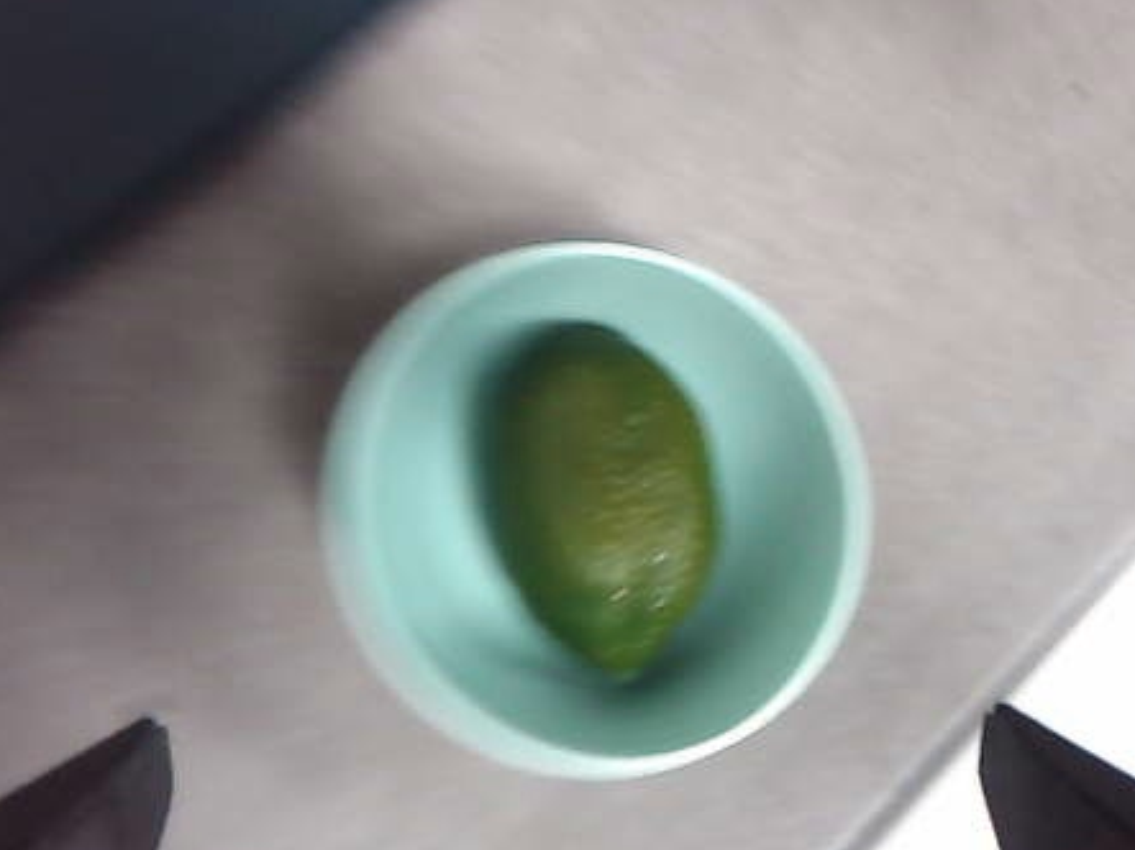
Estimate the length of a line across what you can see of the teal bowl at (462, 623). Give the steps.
Physical size ~ 12.5 cm
Edges: (473, 264), (717, 752)
Apparent size = sqrt((717 - 473)**2 + (752 - 264)**2) = 546 px
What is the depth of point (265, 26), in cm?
31.8
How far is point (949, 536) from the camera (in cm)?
33.5
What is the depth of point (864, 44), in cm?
35.0
